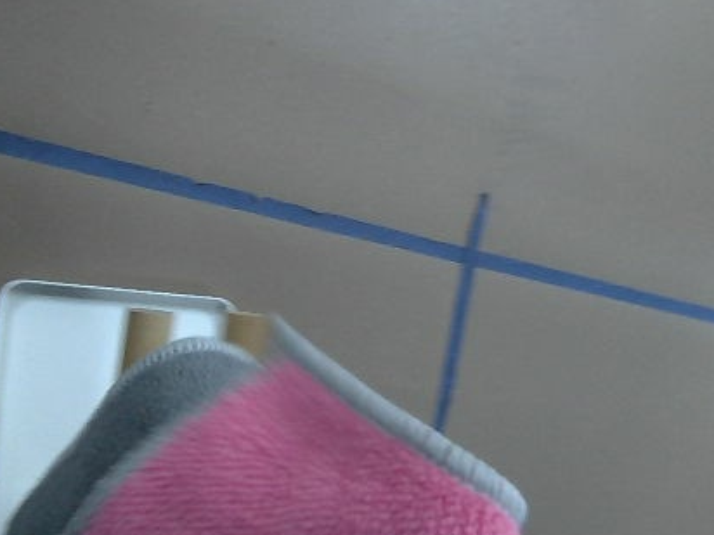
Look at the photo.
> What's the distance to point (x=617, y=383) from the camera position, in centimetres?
About 52.3 centimetres
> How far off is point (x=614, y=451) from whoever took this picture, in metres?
About 0.523 metres
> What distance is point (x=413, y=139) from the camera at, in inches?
About 17.7 inches
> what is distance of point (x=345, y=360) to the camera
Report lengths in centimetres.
About 43.4 centimetres
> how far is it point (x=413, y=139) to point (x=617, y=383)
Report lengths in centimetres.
About 21.5 centimetres
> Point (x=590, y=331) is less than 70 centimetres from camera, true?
Yes
